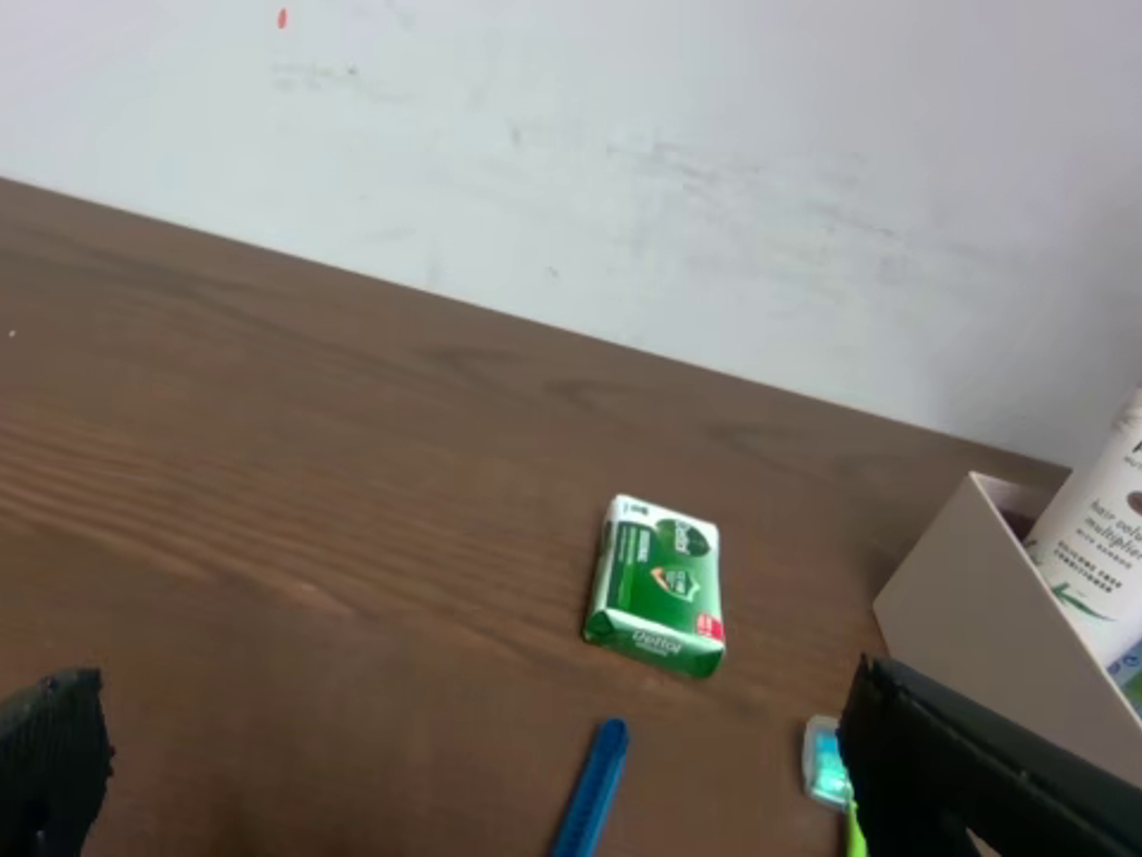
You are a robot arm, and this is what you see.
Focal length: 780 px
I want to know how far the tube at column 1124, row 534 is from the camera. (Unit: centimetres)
Roughly 29.4 cm.
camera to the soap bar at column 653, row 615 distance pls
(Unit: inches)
Roughly 12.9 in.
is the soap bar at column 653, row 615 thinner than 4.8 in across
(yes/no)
Yes.
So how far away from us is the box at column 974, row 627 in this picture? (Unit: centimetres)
Roughly 32.5 cm.
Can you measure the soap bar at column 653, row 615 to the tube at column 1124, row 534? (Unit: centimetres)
Roughly 18.1 cm.
